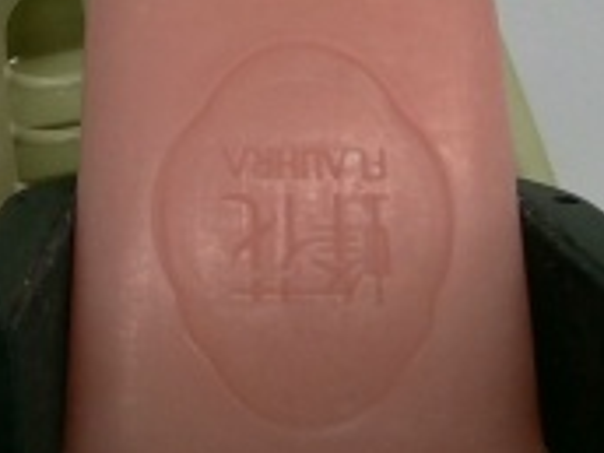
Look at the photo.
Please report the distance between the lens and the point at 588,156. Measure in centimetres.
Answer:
about 15.1 cm
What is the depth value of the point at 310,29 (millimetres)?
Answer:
about 79 mm
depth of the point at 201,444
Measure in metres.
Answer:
about 0.070 m
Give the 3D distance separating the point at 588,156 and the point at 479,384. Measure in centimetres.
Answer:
about 8.8 cm
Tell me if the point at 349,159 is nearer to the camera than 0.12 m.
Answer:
yes
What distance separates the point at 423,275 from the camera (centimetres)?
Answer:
about 7.5 cm
